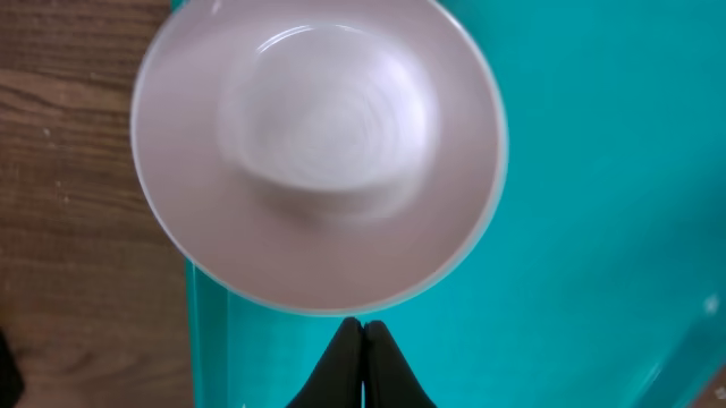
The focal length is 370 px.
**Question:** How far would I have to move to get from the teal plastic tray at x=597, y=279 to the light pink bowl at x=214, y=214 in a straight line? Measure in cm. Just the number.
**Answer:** 19.9

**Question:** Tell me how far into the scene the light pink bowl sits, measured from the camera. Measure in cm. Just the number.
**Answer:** 14.0

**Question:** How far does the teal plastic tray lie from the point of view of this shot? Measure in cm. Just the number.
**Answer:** 20.2

